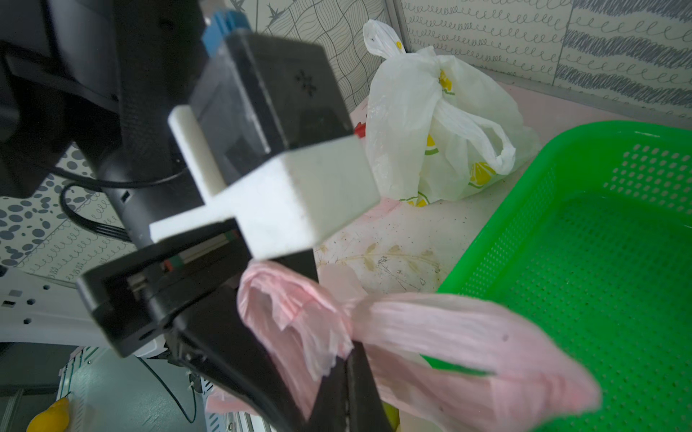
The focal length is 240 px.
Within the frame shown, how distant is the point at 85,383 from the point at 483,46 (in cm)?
122.7

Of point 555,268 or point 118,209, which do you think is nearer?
point 118,209

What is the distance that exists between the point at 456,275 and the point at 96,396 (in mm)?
866

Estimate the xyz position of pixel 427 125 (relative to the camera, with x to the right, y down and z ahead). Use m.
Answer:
(0.111, -0.104, 0.315)

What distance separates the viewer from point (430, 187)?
0.382 m

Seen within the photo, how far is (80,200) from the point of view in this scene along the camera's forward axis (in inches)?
19.49

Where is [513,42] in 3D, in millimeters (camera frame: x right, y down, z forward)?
(325, -300, 461)

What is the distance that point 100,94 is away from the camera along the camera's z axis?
104mm

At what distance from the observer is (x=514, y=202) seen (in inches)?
11.40

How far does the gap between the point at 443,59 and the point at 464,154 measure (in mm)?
123

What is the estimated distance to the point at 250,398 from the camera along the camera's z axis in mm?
102

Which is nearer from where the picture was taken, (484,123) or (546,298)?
(484,123)

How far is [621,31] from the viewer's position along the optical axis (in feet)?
1.103

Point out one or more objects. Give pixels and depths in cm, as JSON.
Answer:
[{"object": "knotted white bag", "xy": [412, 112], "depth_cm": 31.8}]

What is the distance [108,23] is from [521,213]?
381 mm

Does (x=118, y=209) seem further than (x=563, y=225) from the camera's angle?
No

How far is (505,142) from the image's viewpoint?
0.840 ft

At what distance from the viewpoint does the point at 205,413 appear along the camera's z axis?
0.432 metres
